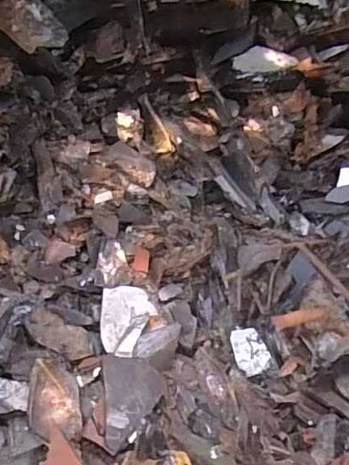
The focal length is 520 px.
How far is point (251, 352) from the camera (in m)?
0.713
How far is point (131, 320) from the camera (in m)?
0.681
